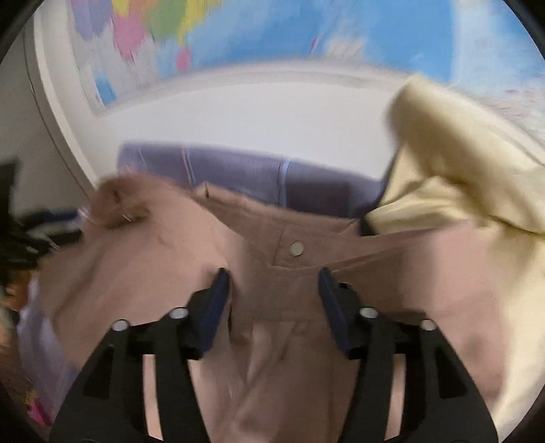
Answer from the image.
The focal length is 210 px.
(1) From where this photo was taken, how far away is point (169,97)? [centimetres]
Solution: 25.6 cm
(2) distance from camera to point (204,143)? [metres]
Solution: 0.296 m
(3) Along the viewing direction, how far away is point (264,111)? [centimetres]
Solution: 21.5 cm
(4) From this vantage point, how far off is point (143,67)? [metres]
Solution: 0.220 m
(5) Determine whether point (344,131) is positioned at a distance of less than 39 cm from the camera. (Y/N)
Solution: Y
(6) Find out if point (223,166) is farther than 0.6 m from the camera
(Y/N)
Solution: N
